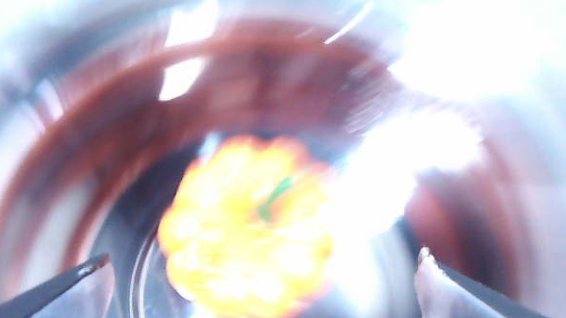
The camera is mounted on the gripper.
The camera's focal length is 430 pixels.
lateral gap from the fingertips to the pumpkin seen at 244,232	8 mm to the left
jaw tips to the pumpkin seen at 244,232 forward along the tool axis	40 mm
